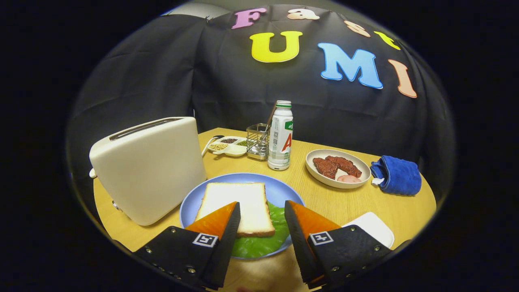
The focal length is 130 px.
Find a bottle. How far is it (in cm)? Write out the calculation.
Location: (280, 142)
Opposite edges: (269, 134), (291, 136)
Apparent size = √((291 − 269)² + (136 − 134)²) = 22 px
Real size ≈ 5.4 cm
Depth = focal length × real size ÷ apparent size = 130 × 5.4 ÷ 22 = 31.9 cm
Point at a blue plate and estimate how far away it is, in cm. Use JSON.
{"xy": [280, 193], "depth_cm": 24.4}
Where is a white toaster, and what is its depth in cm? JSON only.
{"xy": [163, 171], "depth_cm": 15.6}
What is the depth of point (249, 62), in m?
0.550
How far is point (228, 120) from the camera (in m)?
0.726
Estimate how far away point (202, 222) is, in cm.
9.1
